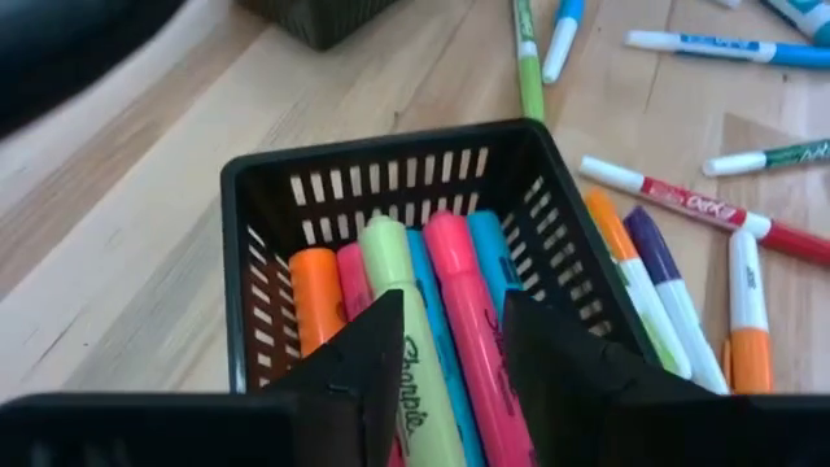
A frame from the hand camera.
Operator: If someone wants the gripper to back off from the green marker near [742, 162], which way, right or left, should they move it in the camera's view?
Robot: Left.
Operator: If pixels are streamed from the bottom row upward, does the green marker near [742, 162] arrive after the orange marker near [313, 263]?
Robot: Yes.
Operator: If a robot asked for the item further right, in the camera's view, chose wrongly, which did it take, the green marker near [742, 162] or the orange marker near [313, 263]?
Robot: The orange marker.
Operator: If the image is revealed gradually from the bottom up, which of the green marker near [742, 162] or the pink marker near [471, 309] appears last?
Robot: The green marker.
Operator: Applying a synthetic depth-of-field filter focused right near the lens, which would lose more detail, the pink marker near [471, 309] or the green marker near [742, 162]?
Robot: The green marker.
